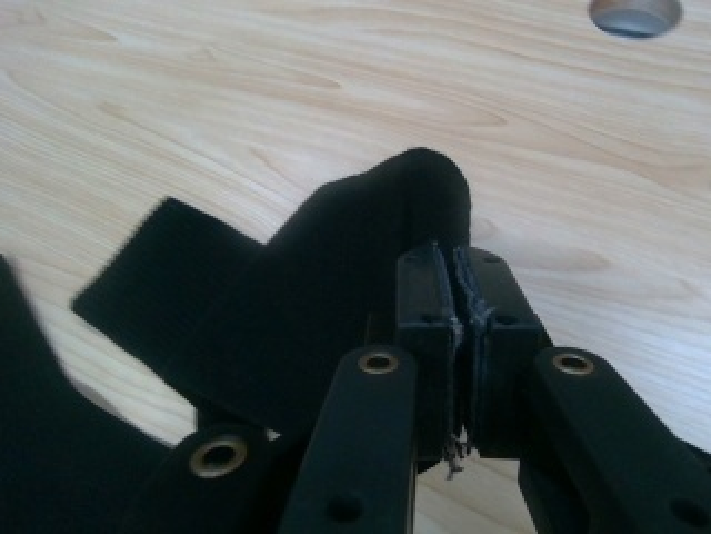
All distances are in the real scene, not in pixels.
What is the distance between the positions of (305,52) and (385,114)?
7.8cm

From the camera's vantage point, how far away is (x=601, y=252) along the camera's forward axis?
201mm

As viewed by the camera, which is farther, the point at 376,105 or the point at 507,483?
the point at 376,105

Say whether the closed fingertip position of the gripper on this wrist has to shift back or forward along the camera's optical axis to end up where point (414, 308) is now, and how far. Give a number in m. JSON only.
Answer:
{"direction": "back", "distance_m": 0.030}

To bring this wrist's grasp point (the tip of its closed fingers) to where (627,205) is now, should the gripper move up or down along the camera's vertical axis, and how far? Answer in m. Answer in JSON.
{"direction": "up", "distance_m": 0.034}

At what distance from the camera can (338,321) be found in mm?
203

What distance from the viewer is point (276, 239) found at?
231mm

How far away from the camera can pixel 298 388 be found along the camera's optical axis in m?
0.197

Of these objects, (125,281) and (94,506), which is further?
(125,281)

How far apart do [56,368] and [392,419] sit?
0.223m

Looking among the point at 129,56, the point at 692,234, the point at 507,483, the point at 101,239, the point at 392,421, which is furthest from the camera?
the point at 129,56

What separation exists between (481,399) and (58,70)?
378mm

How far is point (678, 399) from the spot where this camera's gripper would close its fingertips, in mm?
124

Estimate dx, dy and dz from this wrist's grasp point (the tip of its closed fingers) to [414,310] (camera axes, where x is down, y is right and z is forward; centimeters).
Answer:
(0.1, -0.9, -3.1)

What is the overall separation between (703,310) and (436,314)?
162mm

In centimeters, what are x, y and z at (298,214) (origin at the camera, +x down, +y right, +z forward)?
(-2.5, -2.6, 23.5)

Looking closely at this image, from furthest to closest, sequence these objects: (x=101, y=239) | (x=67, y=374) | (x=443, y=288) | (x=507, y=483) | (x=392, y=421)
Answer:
(x=101, y=239), (x=67, y=374), (x=507, y=483), (x=443, y=288), (x=392, y=421)

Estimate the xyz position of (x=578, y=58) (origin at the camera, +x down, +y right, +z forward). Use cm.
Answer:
(-11.4, 12.3, 25.4)

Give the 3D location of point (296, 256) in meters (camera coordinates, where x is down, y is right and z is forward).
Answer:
(-0.004, -0.026, 0.221)

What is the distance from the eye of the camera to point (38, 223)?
279mm

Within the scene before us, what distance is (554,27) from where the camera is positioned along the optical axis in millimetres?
269

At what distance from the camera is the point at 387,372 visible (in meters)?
0.070

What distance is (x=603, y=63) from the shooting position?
24.9 centimetres

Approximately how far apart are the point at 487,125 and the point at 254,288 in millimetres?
143

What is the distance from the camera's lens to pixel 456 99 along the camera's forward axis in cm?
25.9

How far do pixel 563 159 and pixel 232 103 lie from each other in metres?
0.191

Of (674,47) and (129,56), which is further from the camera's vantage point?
(129,56)
